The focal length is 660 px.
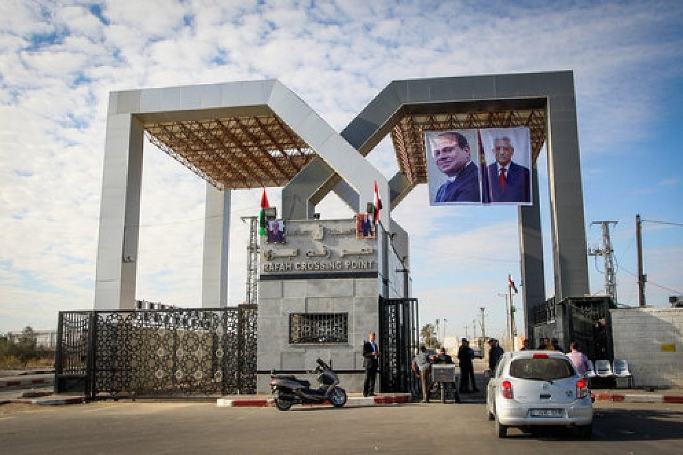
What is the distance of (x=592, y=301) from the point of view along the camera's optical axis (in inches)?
865

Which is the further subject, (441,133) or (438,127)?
(438,127)

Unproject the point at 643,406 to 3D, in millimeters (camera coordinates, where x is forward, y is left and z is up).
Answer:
(16047, -7358, -4349)

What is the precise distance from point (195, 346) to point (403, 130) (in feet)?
52.3

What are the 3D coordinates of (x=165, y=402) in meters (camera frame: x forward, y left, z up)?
(18.86, 5.04, -5.01)

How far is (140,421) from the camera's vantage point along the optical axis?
44.8ft

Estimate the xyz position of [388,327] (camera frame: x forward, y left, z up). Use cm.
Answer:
(1897, -135, -288)

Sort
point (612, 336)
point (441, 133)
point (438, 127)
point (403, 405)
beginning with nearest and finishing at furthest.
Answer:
1. point (403, 405)
2. point (612, 336)
3. point (441, 133)
4. point (438, 127)

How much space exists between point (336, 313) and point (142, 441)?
8.72m

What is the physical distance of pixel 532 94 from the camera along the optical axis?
24.3m

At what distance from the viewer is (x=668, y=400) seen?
17.0 metres

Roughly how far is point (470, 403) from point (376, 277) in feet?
14.0

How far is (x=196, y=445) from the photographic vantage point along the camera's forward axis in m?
10.0

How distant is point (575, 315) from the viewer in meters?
22.1

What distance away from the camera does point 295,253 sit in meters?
19.3

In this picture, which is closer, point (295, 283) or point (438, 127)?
point (295, 283)

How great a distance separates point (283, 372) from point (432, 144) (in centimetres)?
1162

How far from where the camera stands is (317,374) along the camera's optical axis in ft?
60.7

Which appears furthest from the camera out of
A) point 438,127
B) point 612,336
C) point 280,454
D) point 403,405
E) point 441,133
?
point 438,127

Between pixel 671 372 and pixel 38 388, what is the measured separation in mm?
22347

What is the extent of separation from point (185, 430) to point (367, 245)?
8587 mm

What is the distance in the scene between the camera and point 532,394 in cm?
1027
